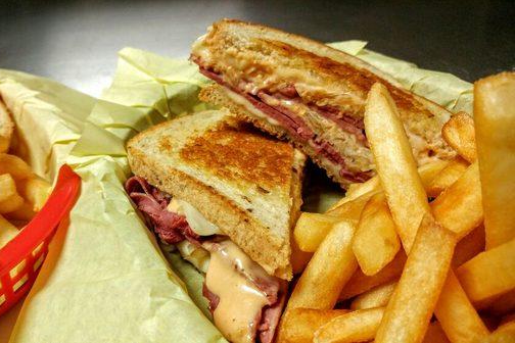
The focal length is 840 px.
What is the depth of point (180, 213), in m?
0.367
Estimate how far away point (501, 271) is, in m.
0.273
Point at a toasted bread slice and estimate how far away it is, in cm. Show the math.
Position in the image: (310, 95)
Endpoints: (193, 46), (451, 156)
Size in pixels = sqrt((451 - 193)^2 + (156 - 46)^2) = 280 px
Real size: about 13.0 cm
Distance from the camera = focal length * real size / size in pixels = 840 * 13.0 / 280 = 39.0 cm
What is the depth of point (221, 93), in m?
0.403
